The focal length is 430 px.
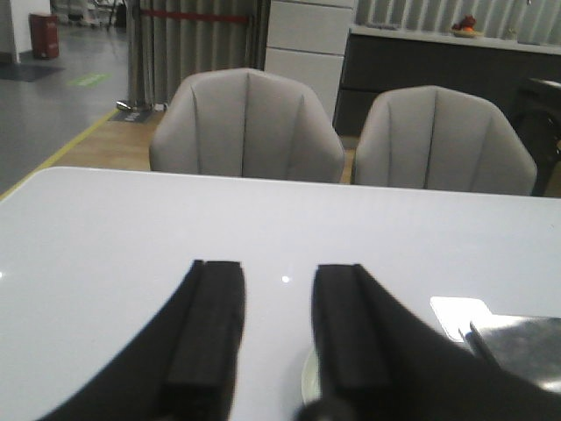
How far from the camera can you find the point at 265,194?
83.8cm

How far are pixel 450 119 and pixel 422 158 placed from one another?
5.08 inches

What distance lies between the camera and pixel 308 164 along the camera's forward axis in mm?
1127

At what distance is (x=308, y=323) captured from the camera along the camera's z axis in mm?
516

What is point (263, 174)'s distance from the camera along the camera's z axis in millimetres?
1181

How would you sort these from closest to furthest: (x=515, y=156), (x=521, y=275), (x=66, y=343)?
(x=66, y=343), (x=521, y=275), (x=515, y=156)

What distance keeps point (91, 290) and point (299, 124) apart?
72.2cm

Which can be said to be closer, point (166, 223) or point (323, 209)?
point (166, 223)

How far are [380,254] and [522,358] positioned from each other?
0.259 m

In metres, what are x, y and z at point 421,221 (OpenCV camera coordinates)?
(0.259, 0.056, 0.799)

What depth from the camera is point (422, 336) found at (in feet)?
0.267

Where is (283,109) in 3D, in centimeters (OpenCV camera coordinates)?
(0.6, -21.8, 114.2)

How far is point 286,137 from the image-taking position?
1148 millimetres

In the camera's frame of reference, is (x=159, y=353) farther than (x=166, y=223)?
No

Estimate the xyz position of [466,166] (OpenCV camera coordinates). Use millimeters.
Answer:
(517, -69, 1206)

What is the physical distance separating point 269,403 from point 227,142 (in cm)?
82.5

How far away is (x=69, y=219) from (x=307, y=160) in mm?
610

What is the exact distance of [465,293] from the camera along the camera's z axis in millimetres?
608

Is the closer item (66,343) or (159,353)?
(159,353)

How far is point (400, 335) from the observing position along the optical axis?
0.081 meters

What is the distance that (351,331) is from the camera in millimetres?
90

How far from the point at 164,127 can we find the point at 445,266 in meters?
0.700

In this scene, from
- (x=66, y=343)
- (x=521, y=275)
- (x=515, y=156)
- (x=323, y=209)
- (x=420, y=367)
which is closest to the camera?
(x=420, y=367)
